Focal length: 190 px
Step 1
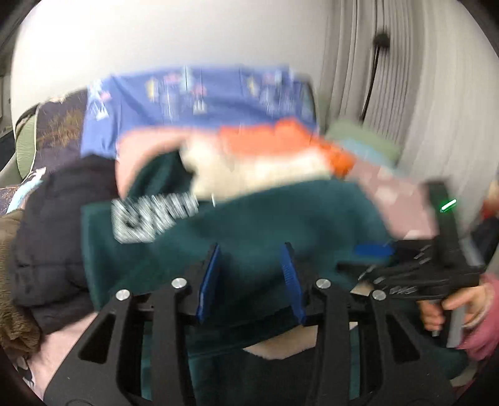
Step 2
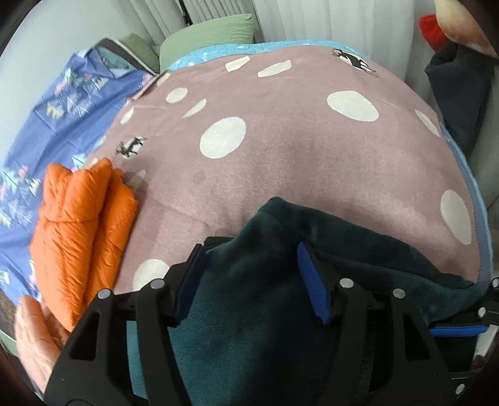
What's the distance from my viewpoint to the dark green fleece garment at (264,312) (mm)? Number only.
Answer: 106
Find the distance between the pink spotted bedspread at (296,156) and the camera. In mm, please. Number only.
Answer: 198
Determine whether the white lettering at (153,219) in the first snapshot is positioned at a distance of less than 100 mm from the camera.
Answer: no
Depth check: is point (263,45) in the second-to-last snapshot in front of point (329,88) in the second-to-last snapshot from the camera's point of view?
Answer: yes
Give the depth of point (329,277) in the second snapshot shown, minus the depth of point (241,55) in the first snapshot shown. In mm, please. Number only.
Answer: -958
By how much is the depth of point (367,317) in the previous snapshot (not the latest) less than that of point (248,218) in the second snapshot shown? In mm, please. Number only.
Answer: 125
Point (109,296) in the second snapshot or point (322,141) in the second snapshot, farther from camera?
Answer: point (322,141) in the second snapshot
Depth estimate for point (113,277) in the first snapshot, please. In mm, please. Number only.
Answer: 132
